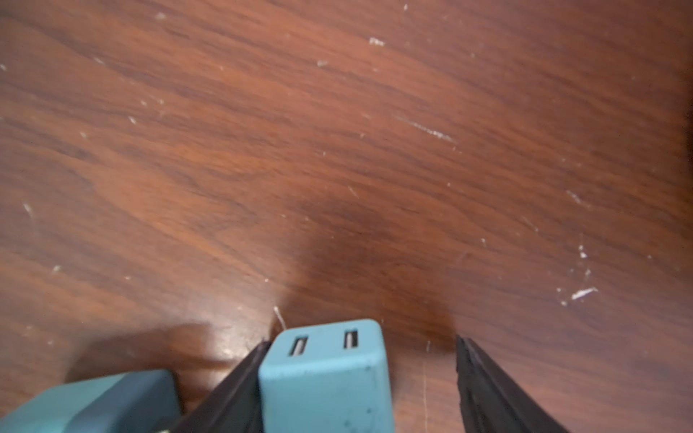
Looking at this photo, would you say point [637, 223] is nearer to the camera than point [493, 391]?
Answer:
No
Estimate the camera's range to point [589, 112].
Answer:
About 3 in
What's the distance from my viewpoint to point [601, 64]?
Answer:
About 3 in
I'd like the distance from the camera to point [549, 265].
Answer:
About 4 in
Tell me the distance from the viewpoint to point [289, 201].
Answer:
About 3 in
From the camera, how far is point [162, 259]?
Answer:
About 4 in
